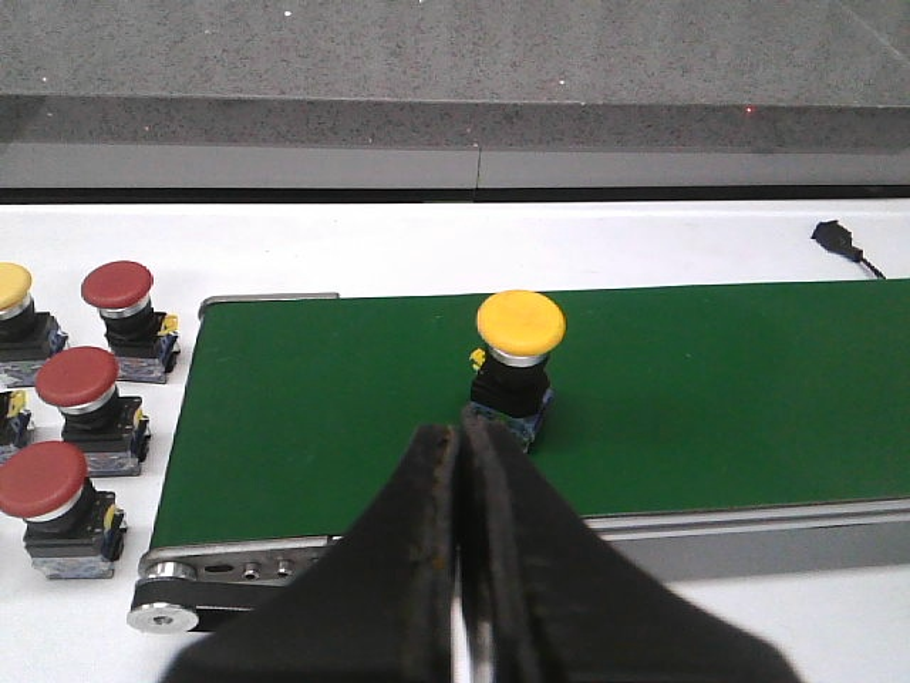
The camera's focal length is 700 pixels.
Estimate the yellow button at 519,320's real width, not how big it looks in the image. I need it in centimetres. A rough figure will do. 4 cm
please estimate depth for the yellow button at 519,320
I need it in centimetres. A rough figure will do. 30 cm
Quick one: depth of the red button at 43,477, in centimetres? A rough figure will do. 31 cm
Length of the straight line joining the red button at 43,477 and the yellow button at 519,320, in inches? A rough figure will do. 9 in
